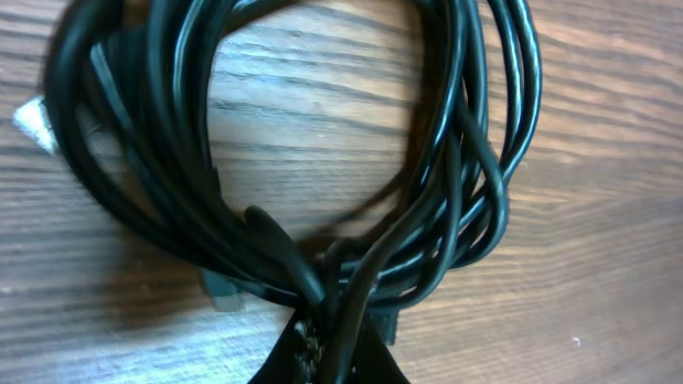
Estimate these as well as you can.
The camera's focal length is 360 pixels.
Please determine whether the spot at (x=576, y=138) is closer to the camera than the spot at (x=220, y=158).
=> No
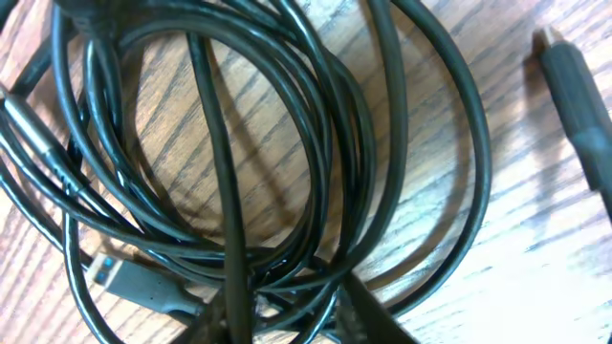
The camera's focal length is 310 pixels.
Please determine whether the grey USB plug located at (x=129, y=281) is closer to the camera than the black plug located at (x=574, y=87).
=> No
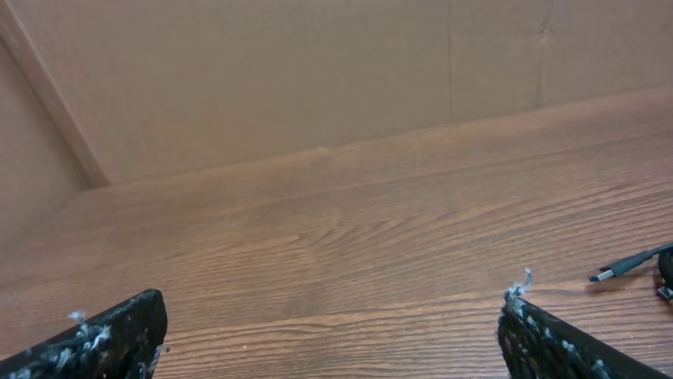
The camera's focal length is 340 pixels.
Please determine whether the brown cardboard wall located at (x=317, y=74) is closer to the camera than the spot at (x=435, y=362).
=> No
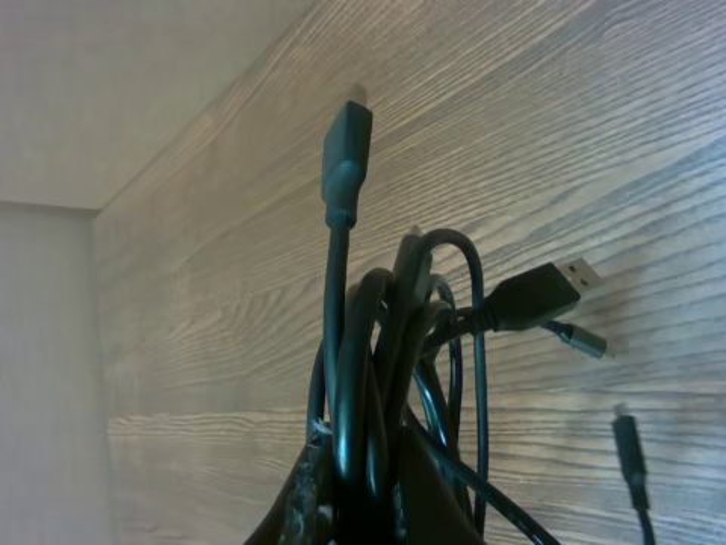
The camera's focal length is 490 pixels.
Please determine whether the spot at (x=297, y=202) is closer to the camera than the spot at (x=389, y=152).
=> No
